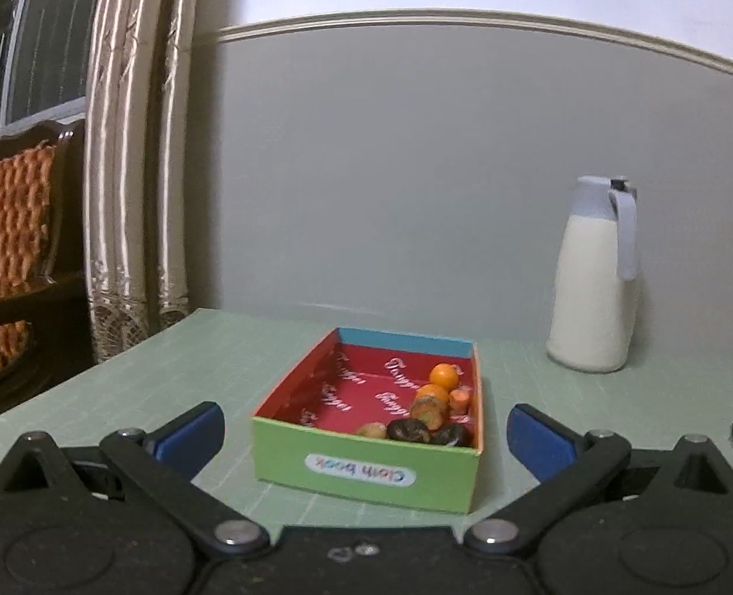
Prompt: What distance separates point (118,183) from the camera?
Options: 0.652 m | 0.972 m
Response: 0.652 m

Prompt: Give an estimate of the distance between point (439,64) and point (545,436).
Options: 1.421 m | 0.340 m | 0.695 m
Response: 0.695 m

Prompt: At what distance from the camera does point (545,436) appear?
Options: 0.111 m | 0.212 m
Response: 0.111 m

